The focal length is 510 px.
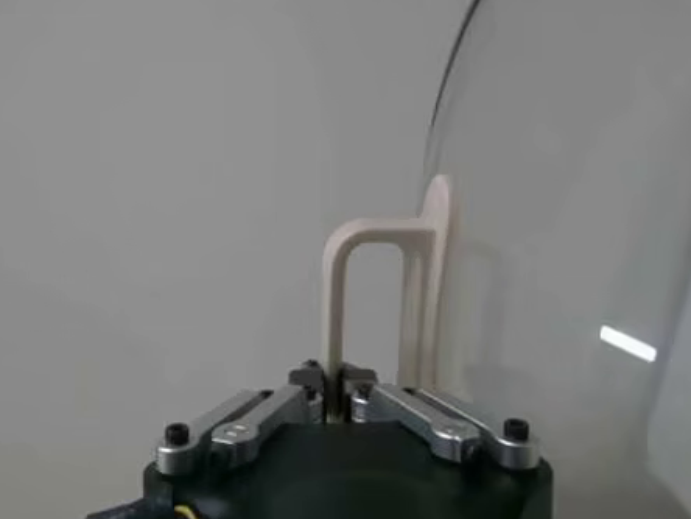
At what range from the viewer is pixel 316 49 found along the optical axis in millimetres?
544

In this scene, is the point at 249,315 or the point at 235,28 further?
the point at 249,315

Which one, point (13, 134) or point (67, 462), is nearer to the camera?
point (13, 134)

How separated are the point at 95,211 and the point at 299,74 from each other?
0.979 ft

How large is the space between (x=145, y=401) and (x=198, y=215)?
267 mm

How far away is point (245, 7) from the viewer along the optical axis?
21.20 inches

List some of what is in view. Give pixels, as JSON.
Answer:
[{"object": "glass", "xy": [595, 242]}]

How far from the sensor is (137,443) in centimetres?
68.1

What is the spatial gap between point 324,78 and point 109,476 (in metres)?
0.605

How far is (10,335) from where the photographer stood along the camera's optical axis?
0.652m

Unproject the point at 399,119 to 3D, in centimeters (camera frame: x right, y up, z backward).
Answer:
(5.7, 15.1, -55.7)

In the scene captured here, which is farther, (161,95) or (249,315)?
(249,315)

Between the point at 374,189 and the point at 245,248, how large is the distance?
0.168m

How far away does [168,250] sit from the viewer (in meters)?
0.611

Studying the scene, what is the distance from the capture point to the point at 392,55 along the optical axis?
541mm

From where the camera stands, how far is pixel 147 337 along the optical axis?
64.2 cm

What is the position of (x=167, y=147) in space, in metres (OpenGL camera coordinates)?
(-0.209, 0.131, -0.580)

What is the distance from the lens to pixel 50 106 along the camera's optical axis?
0.572 m
